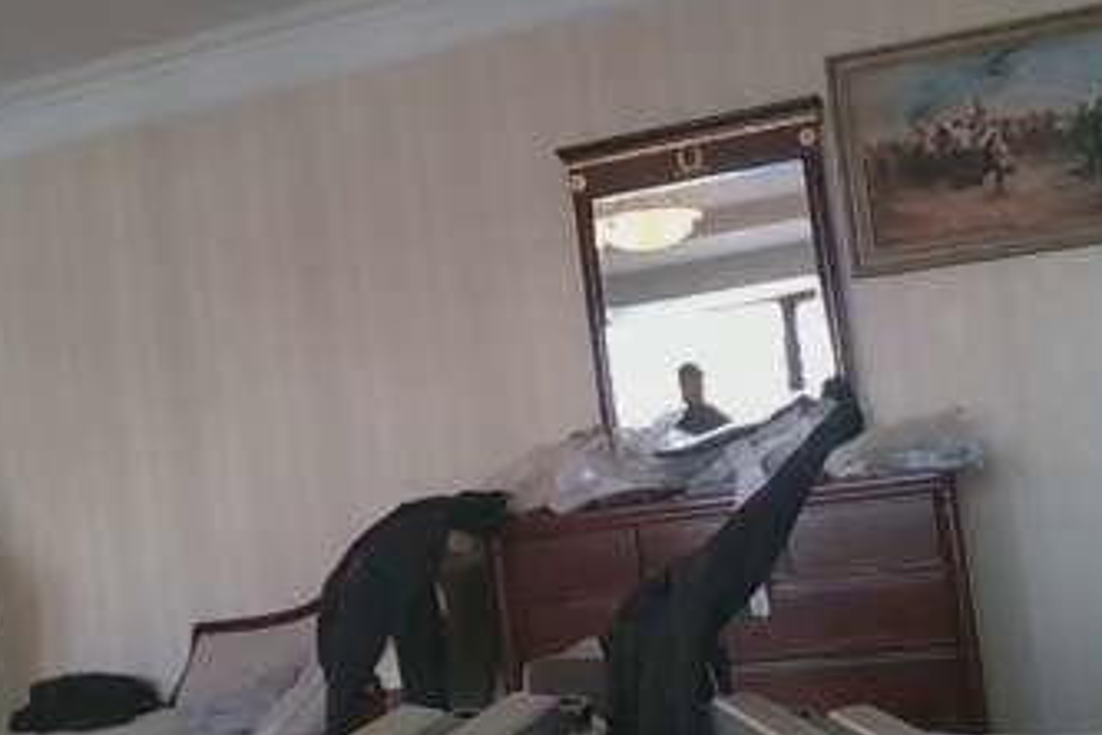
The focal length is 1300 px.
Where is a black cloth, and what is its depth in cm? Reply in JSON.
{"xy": [71, 703], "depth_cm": 403.5}
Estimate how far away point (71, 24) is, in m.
3.94
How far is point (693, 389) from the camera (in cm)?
364.3
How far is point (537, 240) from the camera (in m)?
3.85
